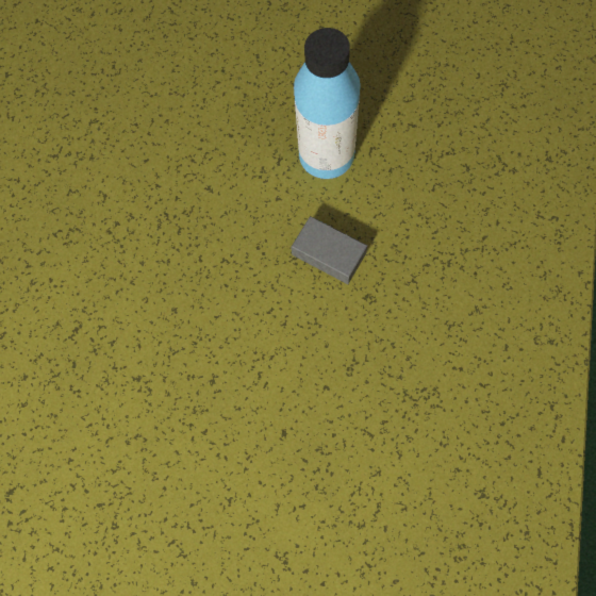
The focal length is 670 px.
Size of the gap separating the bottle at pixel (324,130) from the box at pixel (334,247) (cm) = 4.4
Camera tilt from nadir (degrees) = 17
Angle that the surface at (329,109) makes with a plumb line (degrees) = 20
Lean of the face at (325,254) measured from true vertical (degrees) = 90
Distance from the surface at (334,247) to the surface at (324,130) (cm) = 9.1
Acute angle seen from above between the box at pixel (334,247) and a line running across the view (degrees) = 30
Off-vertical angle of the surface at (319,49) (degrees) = 90
